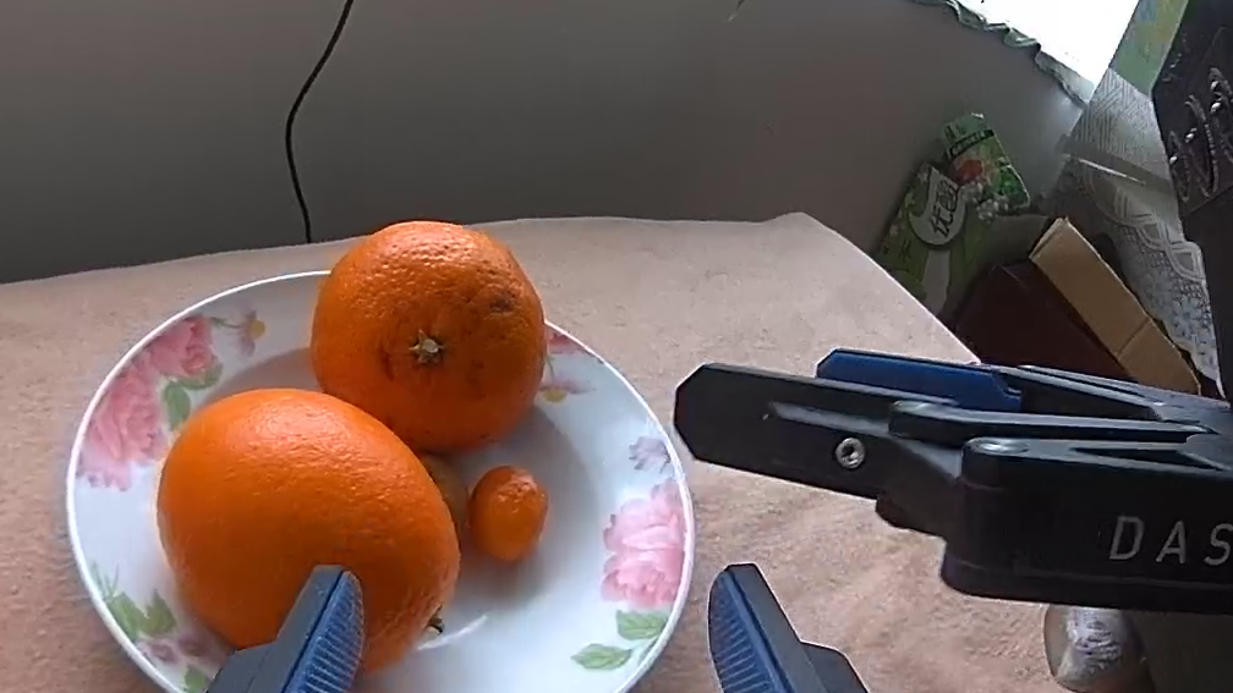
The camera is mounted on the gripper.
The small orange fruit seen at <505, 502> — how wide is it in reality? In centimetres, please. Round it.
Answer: 2 cm
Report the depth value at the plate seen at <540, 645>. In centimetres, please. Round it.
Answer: 19 cm
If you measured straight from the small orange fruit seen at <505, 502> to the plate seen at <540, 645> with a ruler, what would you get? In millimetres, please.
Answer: 43 mm
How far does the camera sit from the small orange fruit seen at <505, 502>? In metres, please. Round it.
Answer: 0.21 m
